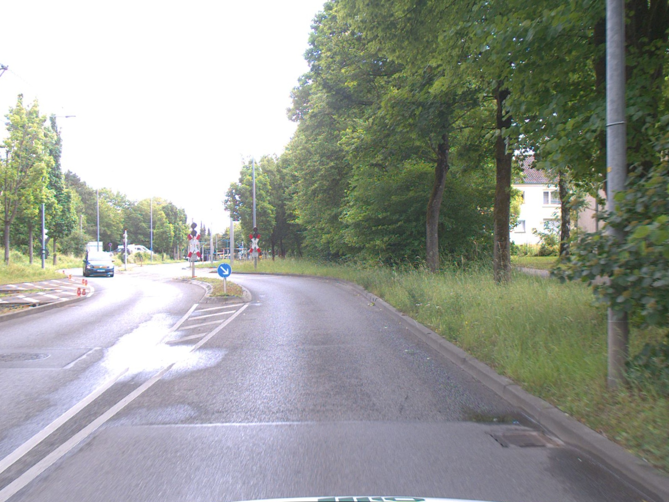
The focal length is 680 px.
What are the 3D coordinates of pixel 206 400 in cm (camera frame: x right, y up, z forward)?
(-127, -142, 671)

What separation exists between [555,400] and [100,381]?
16.3 ft

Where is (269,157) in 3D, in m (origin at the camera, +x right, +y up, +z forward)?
(-6.22, 8.55, 64.72)

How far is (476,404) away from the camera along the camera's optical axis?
660cm

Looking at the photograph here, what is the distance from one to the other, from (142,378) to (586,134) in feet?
21.9

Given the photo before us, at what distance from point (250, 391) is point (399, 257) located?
59.6 feet

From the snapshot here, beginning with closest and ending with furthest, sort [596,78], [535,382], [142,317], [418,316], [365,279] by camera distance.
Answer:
[535,382] → [596,78] → [418,316] → [142,317] → [365,279]

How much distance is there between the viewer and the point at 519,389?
670 cm

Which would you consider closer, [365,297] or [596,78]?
[596,78]

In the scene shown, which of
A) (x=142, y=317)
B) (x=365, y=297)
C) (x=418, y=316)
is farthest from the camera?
(x=365, y=297)

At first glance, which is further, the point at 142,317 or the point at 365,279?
the point at 365,279

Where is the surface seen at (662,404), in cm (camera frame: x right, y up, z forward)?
(268, -119, 552)

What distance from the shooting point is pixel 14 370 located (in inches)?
335

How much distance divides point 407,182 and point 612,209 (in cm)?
2141

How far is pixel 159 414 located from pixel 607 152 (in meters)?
7.12

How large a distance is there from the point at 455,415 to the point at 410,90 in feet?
47.1

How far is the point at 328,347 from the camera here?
10.1m

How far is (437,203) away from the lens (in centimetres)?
2332

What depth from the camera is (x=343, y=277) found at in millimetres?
28033

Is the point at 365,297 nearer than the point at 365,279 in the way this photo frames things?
Yes

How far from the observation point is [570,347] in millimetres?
7597

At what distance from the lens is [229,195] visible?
54396 mm

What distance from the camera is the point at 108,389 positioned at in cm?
741
